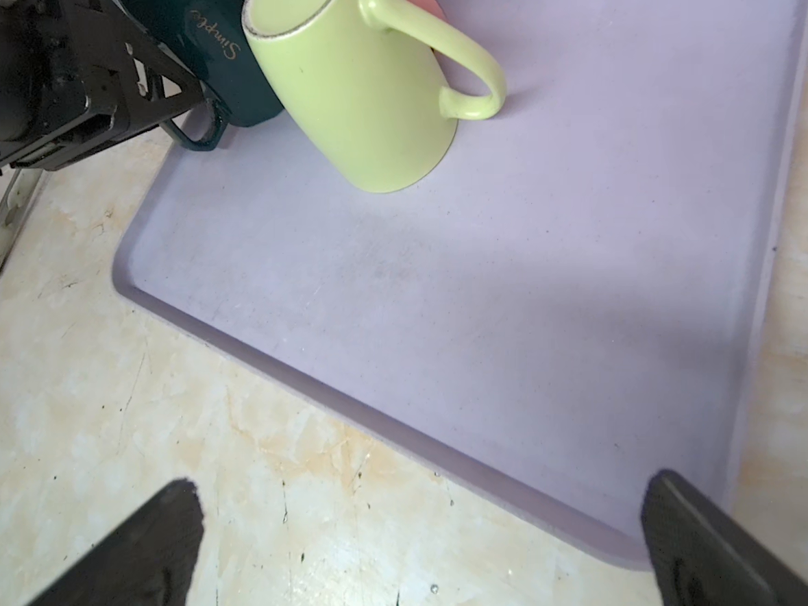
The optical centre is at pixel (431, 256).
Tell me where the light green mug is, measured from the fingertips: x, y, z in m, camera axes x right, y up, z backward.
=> (-0.036, 0.132, -0.106)
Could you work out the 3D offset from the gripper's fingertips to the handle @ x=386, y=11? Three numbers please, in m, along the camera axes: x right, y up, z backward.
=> (-0.016, 0.143, -0.104)
